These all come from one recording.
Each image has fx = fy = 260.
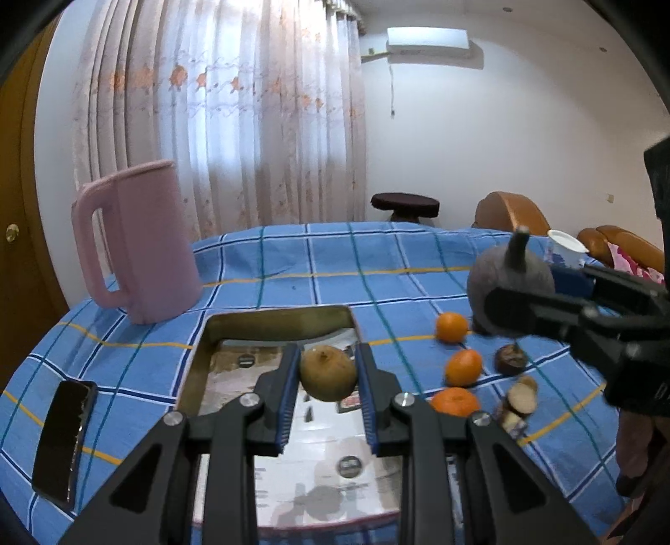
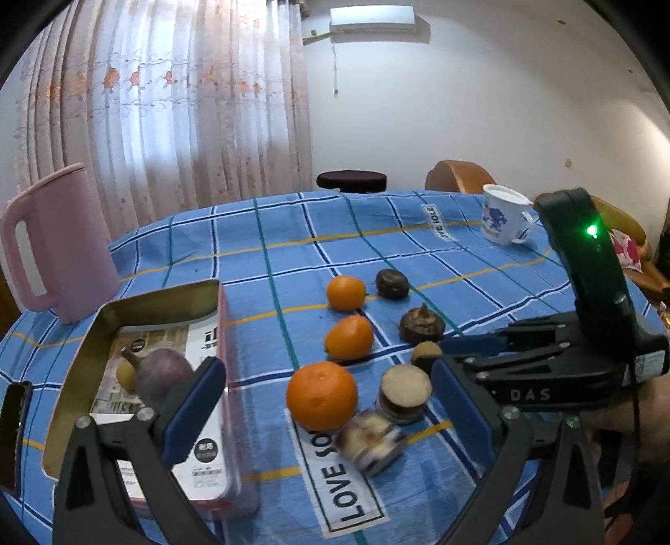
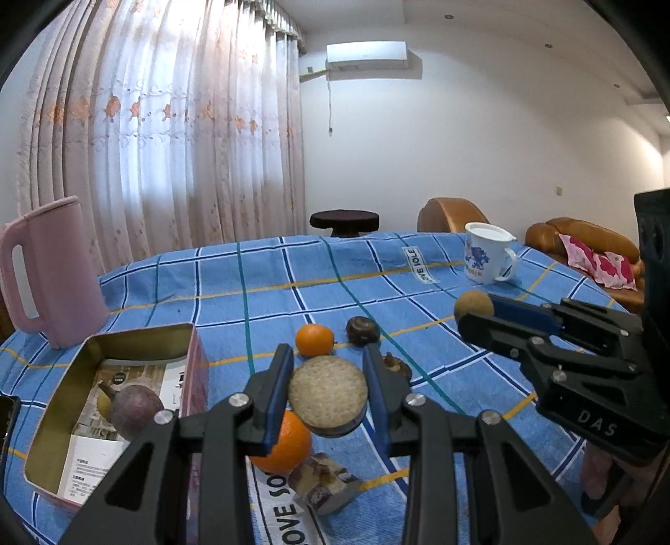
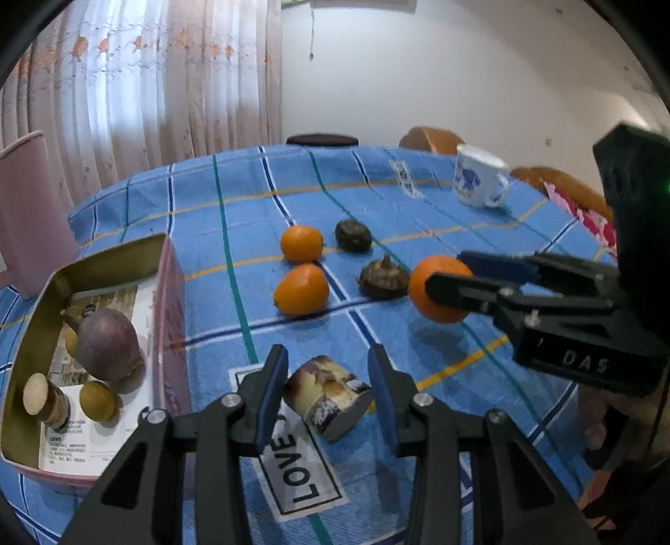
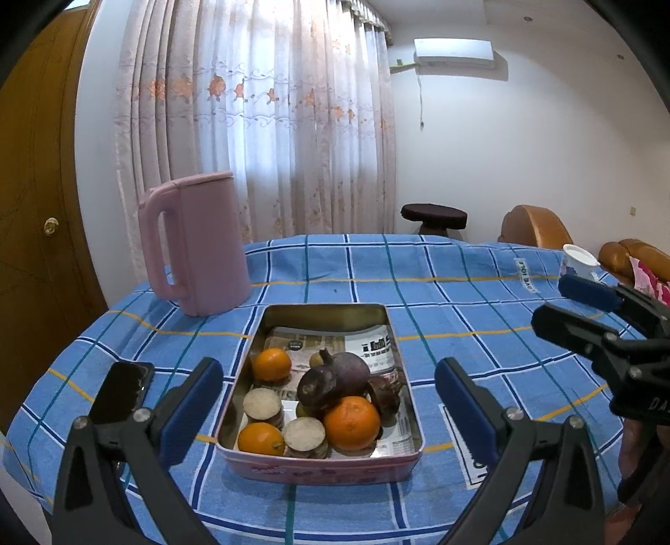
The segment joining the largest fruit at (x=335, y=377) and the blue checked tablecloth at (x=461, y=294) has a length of 318mm.
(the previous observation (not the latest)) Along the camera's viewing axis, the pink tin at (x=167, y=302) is 147mm out.
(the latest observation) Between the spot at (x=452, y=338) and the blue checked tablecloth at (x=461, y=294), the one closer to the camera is the spot at (x=452, y=338).
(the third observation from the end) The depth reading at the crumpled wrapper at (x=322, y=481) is 110mm.
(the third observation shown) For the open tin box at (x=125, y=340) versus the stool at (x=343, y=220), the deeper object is the stool.
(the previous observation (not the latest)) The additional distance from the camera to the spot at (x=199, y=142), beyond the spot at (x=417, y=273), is 1014mm.
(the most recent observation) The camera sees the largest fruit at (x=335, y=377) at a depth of 197mm.
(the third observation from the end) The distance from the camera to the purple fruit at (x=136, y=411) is 129mm.
